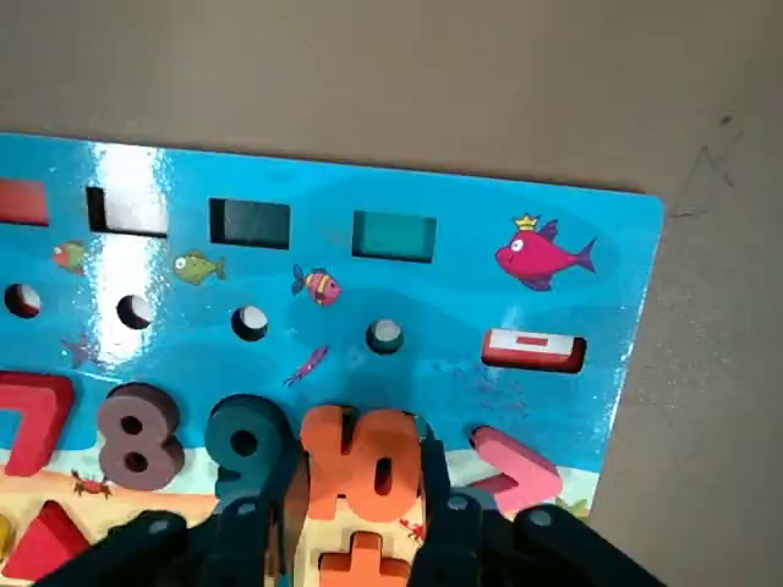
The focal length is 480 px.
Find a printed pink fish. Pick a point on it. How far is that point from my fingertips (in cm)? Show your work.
Where the fingertips would meet: pixel (367, 461), depth ~ 15.6 cm
Printed pink fish: pixel (322, 286), depth ~ 16.4 cm
Ahead = object depth - fingertip depth = 16.4 - 15.6 = 0.8 cm
Right of the fingertips ~ -1.6 cm
Down from the fingertips ~ -5.8 cm
Total distance = sqrt(ahead**2 + right**2 + down**2) = sqrt(0.8**2 + (-1.6)**2 + (-5.8)**2) = 6.1 cm
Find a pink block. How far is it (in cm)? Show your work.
Location: (529, 479)
Edge pixels: (495, 497), (526, 448)
Apparent size = sqrt((526 - 495)**2 + (497 - 448)**2) = 58 px
Real size ~ 2.2 cm
Distance from the camera = focal length * real size / apparent size = 480 * 2.2 / 58 = 18.2 cm
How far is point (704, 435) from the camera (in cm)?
17.4
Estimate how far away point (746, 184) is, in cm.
15.0
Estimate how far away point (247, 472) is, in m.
0.176
